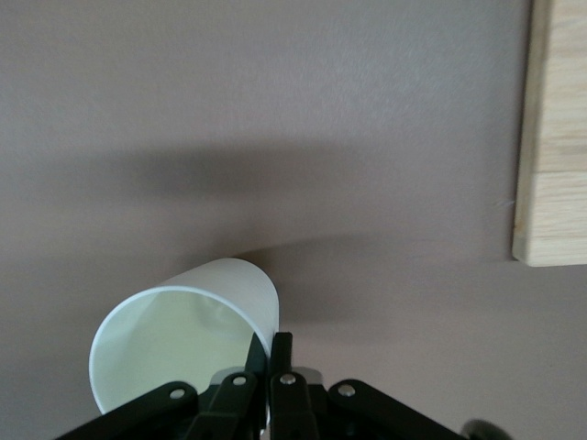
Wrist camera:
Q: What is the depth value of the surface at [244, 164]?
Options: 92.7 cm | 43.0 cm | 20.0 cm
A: 20.0 cm
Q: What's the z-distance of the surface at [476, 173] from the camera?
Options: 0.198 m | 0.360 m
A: 0.198 m
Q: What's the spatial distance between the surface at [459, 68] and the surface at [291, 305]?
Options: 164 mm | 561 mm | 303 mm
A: 164 mm
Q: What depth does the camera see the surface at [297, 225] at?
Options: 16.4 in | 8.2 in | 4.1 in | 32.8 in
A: 8.2 in
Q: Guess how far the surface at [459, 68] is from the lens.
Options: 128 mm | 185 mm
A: 185 mm
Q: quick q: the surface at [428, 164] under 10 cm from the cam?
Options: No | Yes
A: No
